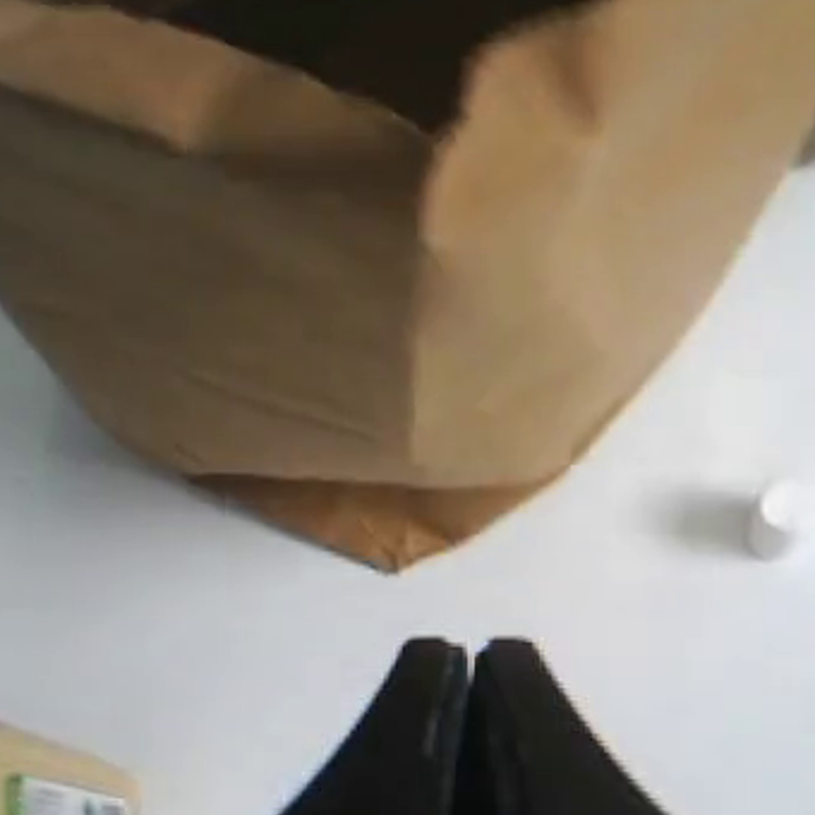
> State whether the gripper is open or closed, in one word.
Closed
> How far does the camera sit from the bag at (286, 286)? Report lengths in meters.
Approx. 0.193 meters
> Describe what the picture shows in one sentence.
A brown paper bag stands on a white surface in front of a black gripper, with a small white cylindrical object to the right and part of a tan object with a green and white label at the bottom left.
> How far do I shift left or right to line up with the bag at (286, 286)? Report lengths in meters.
Left by 0.028 meters
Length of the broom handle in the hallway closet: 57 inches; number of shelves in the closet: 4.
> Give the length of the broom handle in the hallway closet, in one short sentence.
The broom handle is 57 inches long.
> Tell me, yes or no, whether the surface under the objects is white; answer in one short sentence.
Yes, the surface is white.
